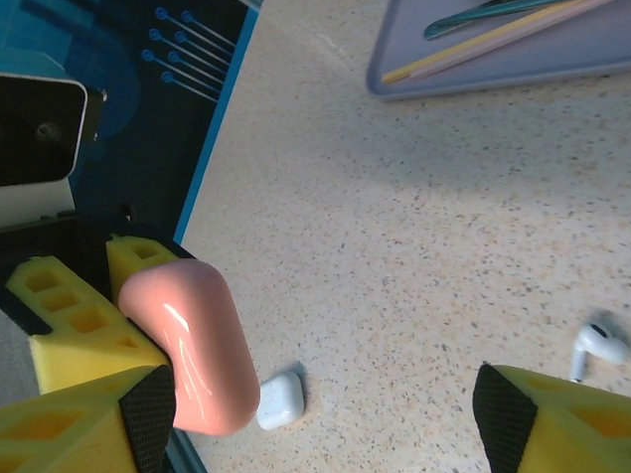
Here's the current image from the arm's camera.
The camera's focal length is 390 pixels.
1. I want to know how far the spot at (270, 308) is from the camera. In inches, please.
16.8 in
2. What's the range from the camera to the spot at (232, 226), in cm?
54.3 cm
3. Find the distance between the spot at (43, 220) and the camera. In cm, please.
16.4 cm
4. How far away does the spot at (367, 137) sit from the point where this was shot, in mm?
376 mm
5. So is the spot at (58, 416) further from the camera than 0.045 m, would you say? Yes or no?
yes
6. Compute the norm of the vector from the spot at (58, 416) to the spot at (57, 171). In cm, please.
11.5 cm
